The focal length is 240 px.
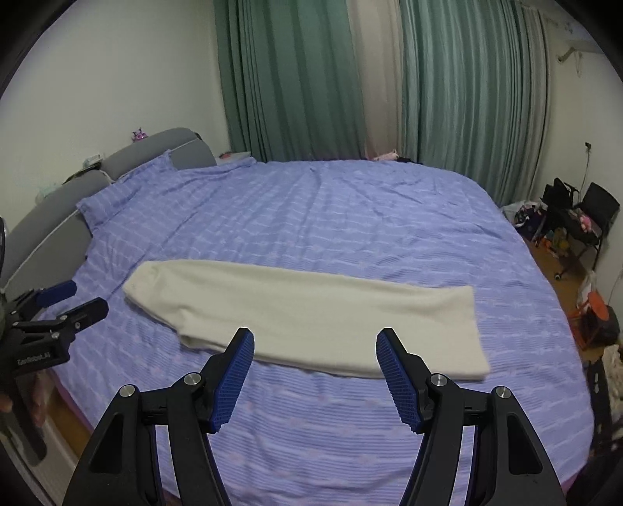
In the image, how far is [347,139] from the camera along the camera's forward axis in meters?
2.046

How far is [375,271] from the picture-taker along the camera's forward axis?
605 mm

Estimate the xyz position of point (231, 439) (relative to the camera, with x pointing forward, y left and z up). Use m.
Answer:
(0.316, 0.144, -0.295)

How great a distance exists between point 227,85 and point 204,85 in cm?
25.0

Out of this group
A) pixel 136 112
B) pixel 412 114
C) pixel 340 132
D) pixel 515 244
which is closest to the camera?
pixel 515 244

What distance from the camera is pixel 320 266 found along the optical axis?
628 millimetres

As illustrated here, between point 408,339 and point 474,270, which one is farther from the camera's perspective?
point 474,270

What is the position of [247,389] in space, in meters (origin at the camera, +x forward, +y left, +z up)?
(0.390, 0.124, -0.224)

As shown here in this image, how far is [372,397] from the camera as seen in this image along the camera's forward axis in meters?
0.363

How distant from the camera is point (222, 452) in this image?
0.297m

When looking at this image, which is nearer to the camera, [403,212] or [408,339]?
[408,339]

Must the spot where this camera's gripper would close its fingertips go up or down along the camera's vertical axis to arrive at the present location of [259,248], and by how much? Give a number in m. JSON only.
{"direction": "up", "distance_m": 0.092}

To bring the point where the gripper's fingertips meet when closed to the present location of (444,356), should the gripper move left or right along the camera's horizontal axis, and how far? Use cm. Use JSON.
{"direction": "right", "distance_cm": 25.1}

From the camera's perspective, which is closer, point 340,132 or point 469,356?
point 469,356

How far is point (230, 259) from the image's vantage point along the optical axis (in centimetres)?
67.9

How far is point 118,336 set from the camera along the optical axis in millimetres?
490

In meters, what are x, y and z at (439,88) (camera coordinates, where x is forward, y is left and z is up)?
(1.450, -1.077, 1.558)

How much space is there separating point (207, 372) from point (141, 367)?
21.25 inches

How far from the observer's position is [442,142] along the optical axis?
68.67 inches

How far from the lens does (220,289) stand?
584 mm

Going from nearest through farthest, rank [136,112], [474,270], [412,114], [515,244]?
[474,270] → [515,244] → [136,112] → [412,114]

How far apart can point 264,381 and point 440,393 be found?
396mm

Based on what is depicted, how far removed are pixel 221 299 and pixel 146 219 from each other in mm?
617

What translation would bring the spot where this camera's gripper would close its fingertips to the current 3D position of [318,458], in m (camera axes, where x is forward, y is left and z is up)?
(0.163, -0.004, -0.265)

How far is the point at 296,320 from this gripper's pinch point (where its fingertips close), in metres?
0.379

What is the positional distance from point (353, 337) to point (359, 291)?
0.414 feet

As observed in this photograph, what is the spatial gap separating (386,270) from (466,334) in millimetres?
261
